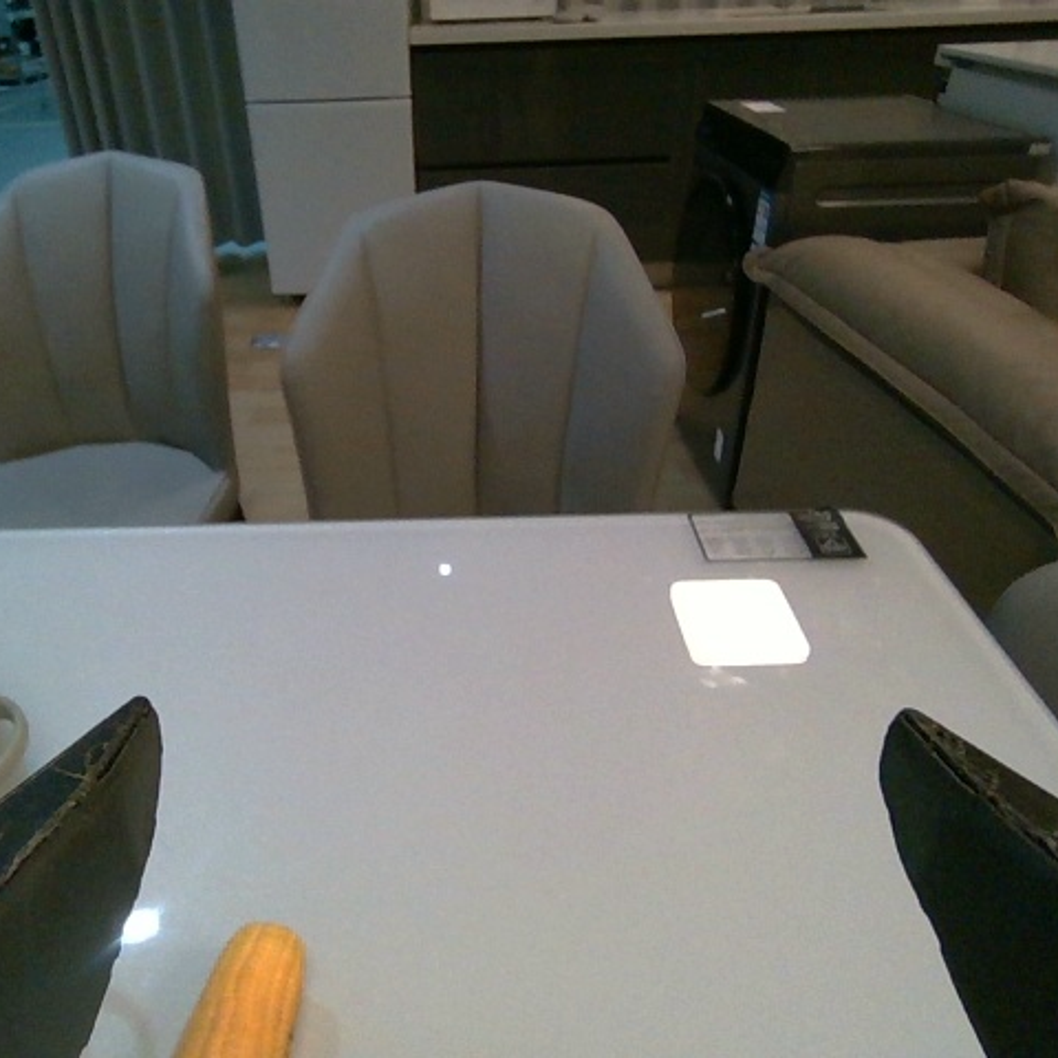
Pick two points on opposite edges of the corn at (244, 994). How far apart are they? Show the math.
Real span: about 4.2 cm
Endpoints: (205, 986), (298, 1006)
Span in pixels = sqrt((298 - 205)^2 + (1006 - 986)^2) = 95 px
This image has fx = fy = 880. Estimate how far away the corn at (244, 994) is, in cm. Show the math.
Distance = focal length * real span / span in pixels = 880 * 4.2 / 95 = 38.9 cm
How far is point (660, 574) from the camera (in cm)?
74.3
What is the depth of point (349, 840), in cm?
51.6
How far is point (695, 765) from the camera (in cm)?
56.5
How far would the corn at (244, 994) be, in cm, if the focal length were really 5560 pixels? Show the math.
Distance = focal length * real span / span in pixels = 5560 * 4.2 / 95 = 245.8 cm
